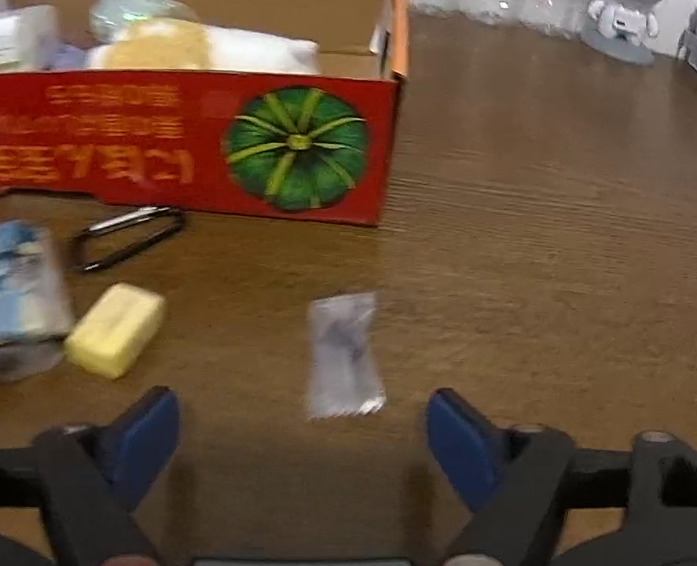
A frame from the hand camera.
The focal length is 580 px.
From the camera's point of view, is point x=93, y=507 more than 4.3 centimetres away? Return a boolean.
true
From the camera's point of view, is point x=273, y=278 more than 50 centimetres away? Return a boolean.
false
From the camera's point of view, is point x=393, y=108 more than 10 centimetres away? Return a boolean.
true
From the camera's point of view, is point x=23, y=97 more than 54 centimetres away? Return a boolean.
false
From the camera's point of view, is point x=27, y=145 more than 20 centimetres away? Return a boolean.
true
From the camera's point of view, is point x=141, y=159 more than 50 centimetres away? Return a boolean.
false
